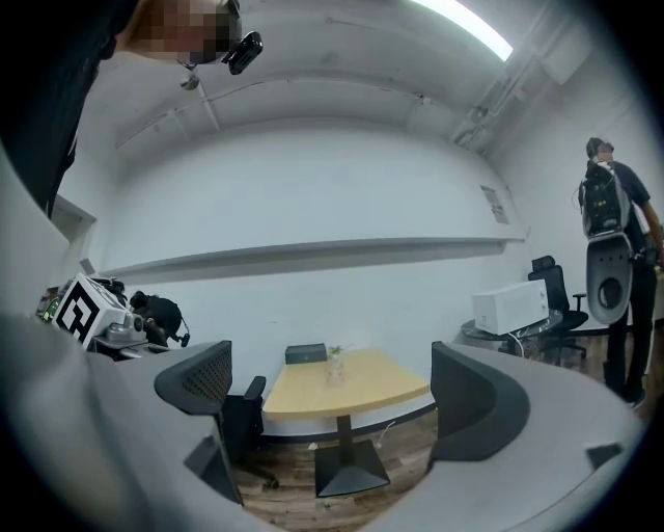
What's farther from the viewpoint: the surface at (299, 162) or the surface at (393, 364)?
(A) the surface at (299, 162)
(B) the surface at (393, 364)
A
What's the straight distance from the surface at (409, 356) over to the surface at (313, 201)?
(A) 0.775 m
(B) 0.246 m
(C) 1.374 m
(D) 0.437 m
C
I need to know if the surface at (435, 207) is closer than 0.7 m to the camera.
(A) Yes
(B) No
B
